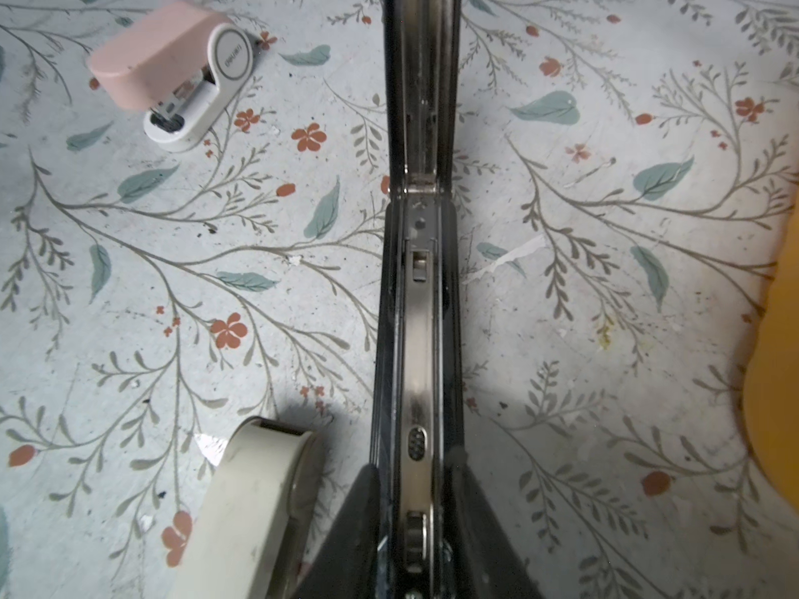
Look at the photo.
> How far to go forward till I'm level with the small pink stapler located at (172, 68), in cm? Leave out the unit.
11.5
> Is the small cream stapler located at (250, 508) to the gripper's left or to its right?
left
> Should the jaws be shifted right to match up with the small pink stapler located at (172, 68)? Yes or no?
No.
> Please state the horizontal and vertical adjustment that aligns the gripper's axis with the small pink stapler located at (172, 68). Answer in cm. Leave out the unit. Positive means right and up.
(-10.6, 10.4)
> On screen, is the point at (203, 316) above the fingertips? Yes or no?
Yes.
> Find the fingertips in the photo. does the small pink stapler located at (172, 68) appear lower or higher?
Higher.
